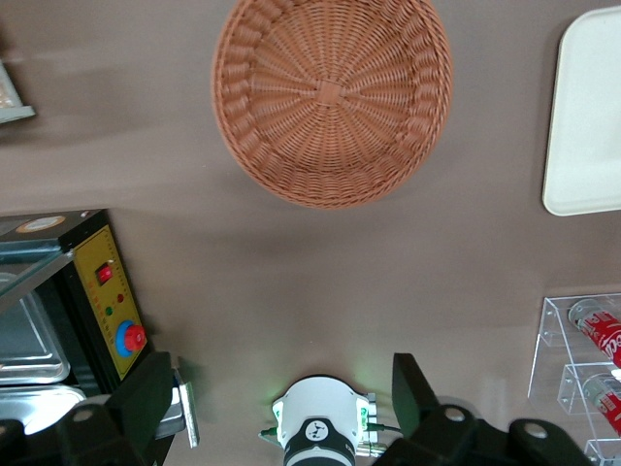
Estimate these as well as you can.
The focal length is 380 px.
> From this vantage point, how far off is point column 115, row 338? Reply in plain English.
Point column 115, row 338 has a depth from the camera of 59.5 cm.
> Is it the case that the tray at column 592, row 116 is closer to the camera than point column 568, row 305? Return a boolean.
True
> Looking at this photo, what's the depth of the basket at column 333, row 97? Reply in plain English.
In camera coordinates, the basket at column 333, row 97 has a depth of 50.0 cm.
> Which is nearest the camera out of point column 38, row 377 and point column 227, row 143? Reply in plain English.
Out of point column 38, row 377 and point column 227, row 143, closest to the camera is point column 227, row 143.
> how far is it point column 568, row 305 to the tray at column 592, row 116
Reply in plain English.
Point column 568, row 305 and the tray at column 592, row 116 are 30.6 cm apart.
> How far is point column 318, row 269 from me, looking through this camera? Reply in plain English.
Point column 318, row 269 sits 62.2 cm from the camera.
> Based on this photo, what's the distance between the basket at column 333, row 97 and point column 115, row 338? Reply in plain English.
As the crow flies, the basket at column 333, row 97 to point column 115, row 338 is 49.5 cm.
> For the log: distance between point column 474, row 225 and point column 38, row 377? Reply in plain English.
Going straight from point column 474, row 225 to point column 38, row 377 covers 73.8 cm.
